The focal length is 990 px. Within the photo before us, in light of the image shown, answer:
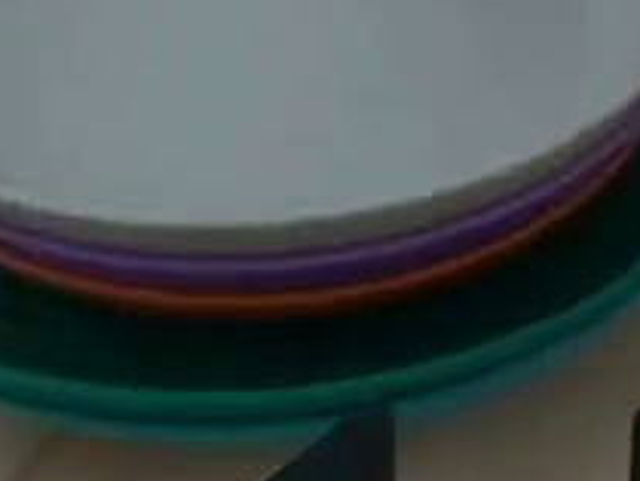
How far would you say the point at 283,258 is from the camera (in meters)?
0.185

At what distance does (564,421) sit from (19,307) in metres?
0.118

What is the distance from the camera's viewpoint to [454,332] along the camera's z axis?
0.186 meters

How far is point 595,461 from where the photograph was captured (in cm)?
21.1

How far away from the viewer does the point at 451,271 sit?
0.193m

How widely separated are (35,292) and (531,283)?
3.88 inches

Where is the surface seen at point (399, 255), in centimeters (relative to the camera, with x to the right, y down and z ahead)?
(1.5, 0.3, 18.6)

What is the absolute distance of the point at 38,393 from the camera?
18.2cm

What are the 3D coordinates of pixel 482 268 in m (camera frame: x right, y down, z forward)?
(0.033, 0.006, 0.196)

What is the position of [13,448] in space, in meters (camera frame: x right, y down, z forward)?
(-0.066, 0.046, 0.223)

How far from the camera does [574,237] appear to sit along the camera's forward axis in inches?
7.91

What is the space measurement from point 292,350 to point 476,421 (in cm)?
5.4

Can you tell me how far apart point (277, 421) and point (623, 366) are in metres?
0.091

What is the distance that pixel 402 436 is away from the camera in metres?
0.218

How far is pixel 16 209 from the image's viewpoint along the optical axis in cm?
18.6

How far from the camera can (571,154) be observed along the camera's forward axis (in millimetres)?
187
